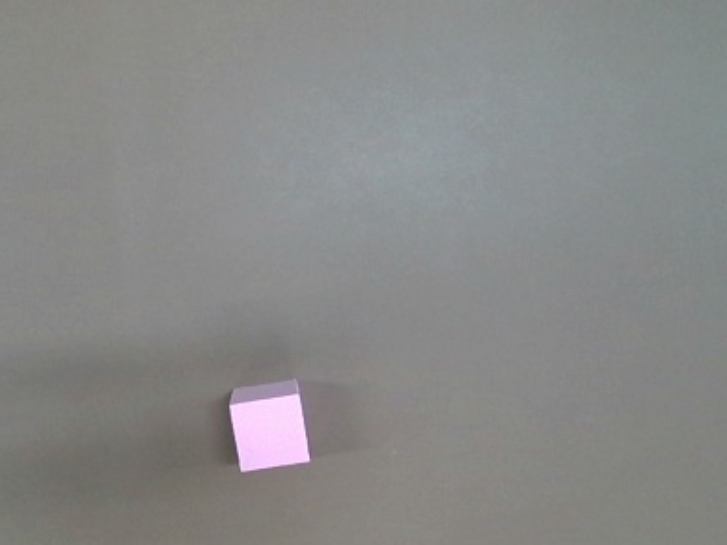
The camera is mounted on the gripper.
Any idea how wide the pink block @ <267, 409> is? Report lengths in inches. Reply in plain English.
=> The span of the pink block @ <267, 409> from edge to edge is 2.4 in.
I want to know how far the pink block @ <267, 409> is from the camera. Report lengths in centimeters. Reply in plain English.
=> The distance between the lens and the pink block @ <267, 409> is 60.9 cm.
